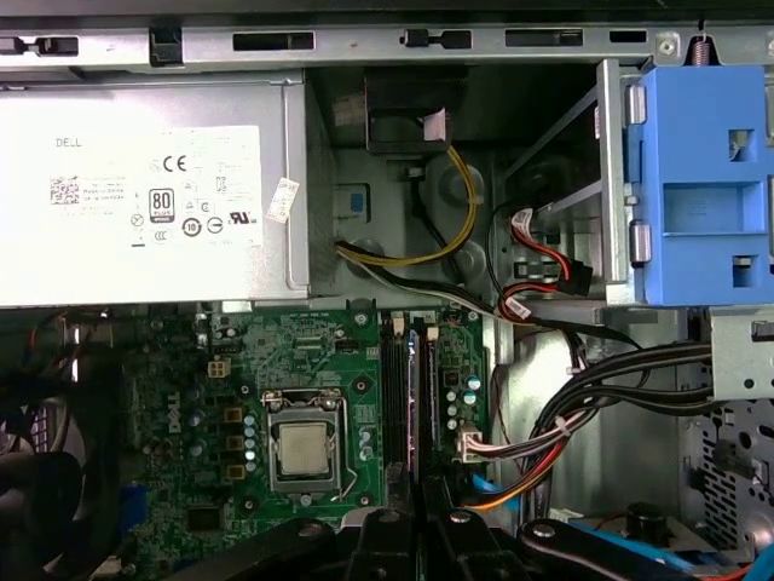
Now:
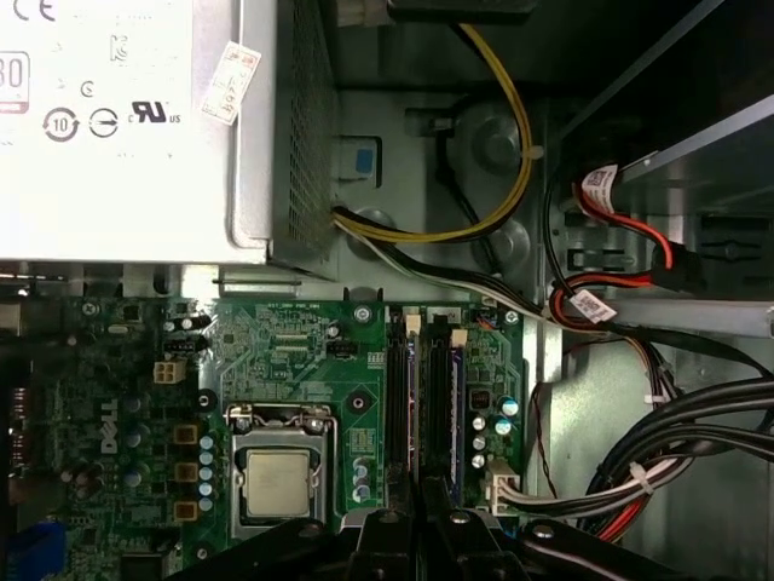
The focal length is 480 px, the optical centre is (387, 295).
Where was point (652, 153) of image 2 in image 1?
[551, 202]
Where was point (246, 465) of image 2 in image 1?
[279, 436]
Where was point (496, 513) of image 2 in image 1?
[466, 461]
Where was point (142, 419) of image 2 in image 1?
[198, 405]
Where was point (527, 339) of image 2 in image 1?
[487, 332]
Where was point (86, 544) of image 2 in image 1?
[161, 501]
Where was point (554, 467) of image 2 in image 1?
[512, 428]
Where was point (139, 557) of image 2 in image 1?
[202, 509]
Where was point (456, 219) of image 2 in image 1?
[429, 244]
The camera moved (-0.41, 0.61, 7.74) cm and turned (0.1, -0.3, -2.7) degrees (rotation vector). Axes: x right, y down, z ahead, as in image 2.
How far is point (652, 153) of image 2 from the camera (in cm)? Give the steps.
Same point in image 1: (551, 202)
Lens distortion: small
With the camera's turn undone = (551, 202) rotated by (-0.1, 0.3, 2.7) degrees = (558, 211)
Shift in x = 558 - 652 = -94 px
Pixels from centre = 558 - 387 = 171 px
Depth = (focal length · move right - pixels from centre · move ahead) / shift = (480 · (-0.41) - 171 · 7.74) / (-94) = (-196.8 - 1323.54) / (-94) = -1520.34 / (-94) = 16.2 cm
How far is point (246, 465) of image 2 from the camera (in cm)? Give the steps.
Same point in image 1: (279, 436)
Lens distortion: small
With the camera's turn undone = (279, 436) rotated by (-0.1, 0.3, 2.7) degrees = (275, 432)
Shift in y = 432 - 465 = -33 px
Pixels from centre = 432 - 295 = 137 px
Depth = (focal length · move down - pixels from centre · move ahead) / shift = (480 · 0.61 - 137 · 7.74) / (-33) = (292.8 - 1060.38) / (-33) = -767.58 / (-33) = 23.3 cm
